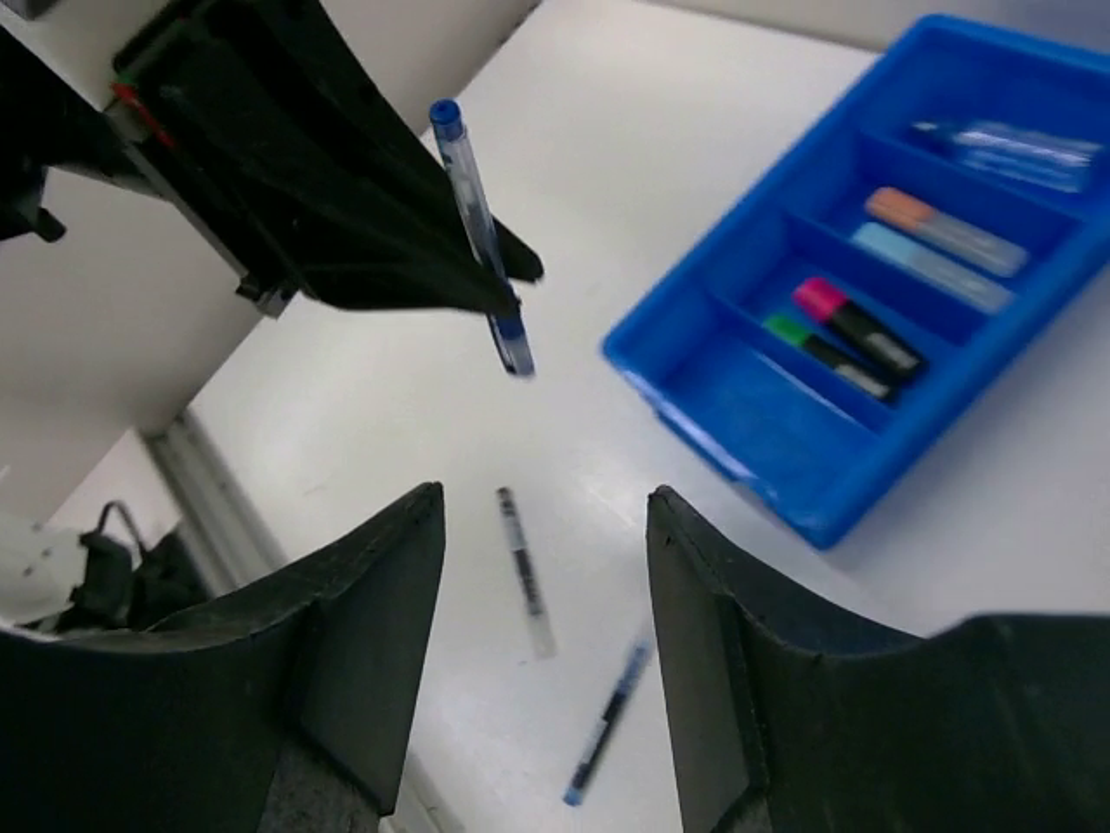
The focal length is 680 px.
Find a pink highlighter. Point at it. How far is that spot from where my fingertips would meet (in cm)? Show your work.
Where the fingertips would meet: at (543, 499), depth: about 14.9 cm
Pink highlighter: at (826, 304), depth: about 49.6 cm
Ahead = object depth - fingertip depth = 49.6 - 14.9 = 34.7 cm
Right of the fingertips: about 19.3 cm
Down from the fingertips: about -9.7 cm
Distance = sqrt(ahead^2 + right^2 + down^2) = sqrt(34.7^2 + 19.3^2 + (-9.7)^2) = 40.9 cm
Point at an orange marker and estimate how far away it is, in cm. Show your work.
Pixel: (911, 216)
Opposite edges: (871, 197), (1020, 266)
Span in the image = sqrt((1020 - 871)^2 + (266 - 197)^2) = 164 px
True span: about 11.5 cm
Depth = focal length * true span / span in the image = 680 * 11.5 / 164 = 47.7 cm
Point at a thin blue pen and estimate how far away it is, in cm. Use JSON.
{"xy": [448, 129], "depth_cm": 17.7}
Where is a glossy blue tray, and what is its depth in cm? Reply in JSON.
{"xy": [816, 446], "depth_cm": 47.4}
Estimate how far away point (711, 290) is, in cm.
49.9
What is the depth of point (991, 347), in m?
0.376
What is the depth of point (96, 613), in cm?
55.3
